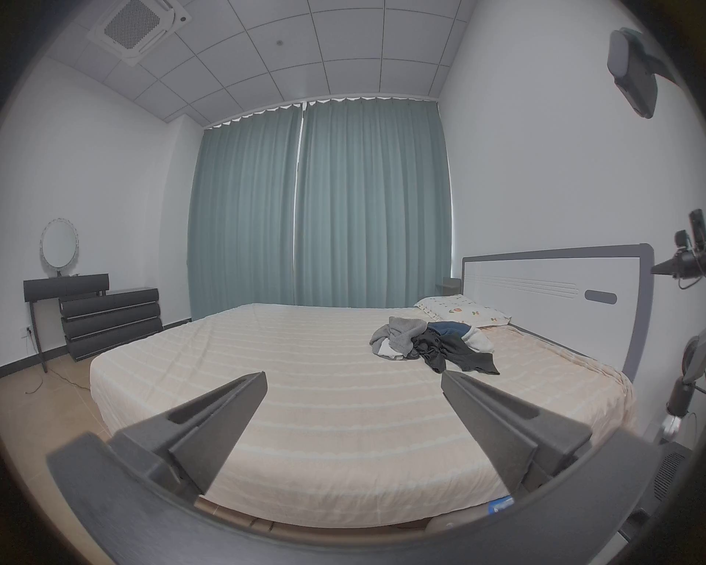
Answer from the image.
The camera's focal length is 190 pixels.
| the spot at pixel (x=316, y=358) depth (from camera) | 0.70 meters |
| the spot at pixel (x=353, y=216) depth (from camera) | 1.92 meters |
| the spot at pixel (x=466, y=254) depth value | 1.57 meters |
